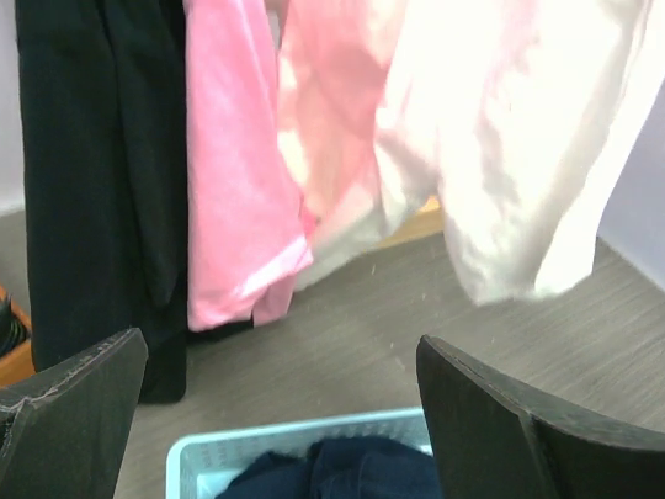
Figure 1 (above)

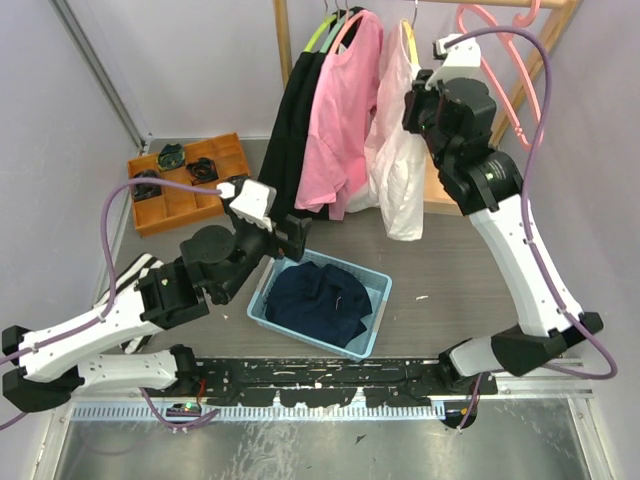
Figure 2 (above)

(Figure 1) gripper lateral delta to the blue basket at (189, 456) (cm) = 8.3 left
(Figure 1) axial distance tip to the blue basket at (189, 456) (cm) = 7.1
